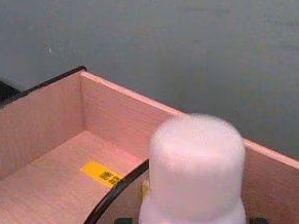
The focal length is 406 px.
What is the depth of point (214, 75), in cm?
35.1
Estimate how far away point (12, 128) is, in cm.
27.7
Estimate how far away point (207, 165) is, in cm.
13.9
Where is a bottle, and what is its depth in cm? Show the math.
Location: (193, 198)
Edge pixels: (139, 217), (244, 215)
Span in the image = sqrt((244 - 139)^2 + (217 - 215)^2) = 105 px
True span: about 3.9 cm
Distance from the camera = focal length * true span / span in the image = 406 * 3.9 / 105 = 15.1 cm
